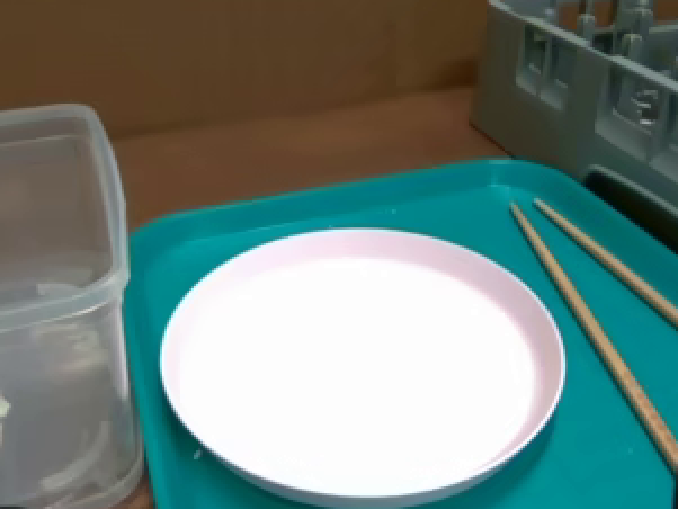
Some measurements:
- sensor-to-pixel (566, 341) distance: 378 mm
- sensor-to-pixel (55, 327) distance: 239 mm
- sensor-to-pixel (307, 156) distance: 568 mm
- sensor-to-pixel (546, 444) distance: 321 mm
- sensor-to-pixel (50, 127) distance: 371 mm
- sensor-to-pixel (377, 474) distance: 304 mm
